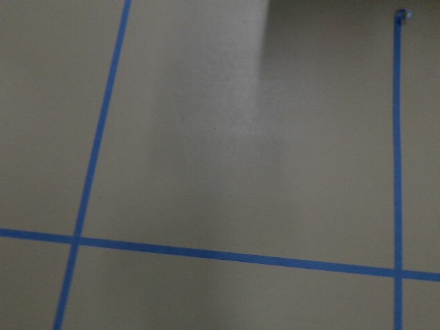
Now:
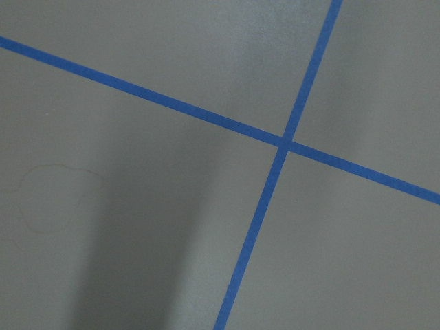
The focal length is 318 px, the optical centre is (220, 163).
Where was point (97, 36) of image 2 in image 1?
[231, 224]
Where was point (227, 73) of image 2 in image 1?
[335, 227]
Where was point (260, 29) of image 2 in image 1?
[349, 189]
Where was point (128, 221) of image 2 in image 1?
out of view
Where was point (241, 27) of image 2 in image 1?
[335, 191]
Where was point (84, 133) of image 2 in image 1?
[241, 304]
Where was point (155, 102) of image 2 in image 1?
[289, 265]
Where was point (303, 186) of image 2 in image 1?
[422, 302]
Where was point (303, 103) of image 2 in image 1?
[399, 236]
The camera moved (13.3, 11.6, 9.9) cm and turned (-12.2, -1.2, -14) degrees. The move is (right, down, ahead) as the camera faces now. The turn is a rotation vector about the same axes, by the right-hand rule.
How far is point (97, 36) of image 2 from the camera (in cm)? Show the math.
Same point in image 1: (231, 224)
Lens distortion: small
With the camera's turn undone = (231, 224) rotated by (12.2, 1.2, 14) degrees = (231, 158)
Disparity in x = 231 − 97 = 134 px
Pixels from centre = 231 − 220 = 11 px
Depth = (focal length × move right − pixels from centre × move ahead) ÷ disparity = (318 × 13.3 − 11 × 9.9) ÷ 134 = (4229.4 − 108.9) ÷ 134 = 4120.5 ÷ 134 = 30.8 cm
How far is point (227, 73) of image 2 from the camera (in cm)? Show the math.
Same point in image 1: (335, 227)
Lens distortion: small
With the camera's turn undone = (335, 227) rotated by (12.2, 1.2, 14) degrees = (329, 185)
Disparity in y = 185 − 73 = 112 px
Pixels from centre = 185 − 163 = 22 px
Depth = (focal length × move down − pixels from centre × move ahead) ÷ disparity = (318 × 11.6 − 22 × 9.9) ÷ 112 = (3688.8 − 217.8) ÷ 112 = 3471 ÷ 112 = 31.0 cm
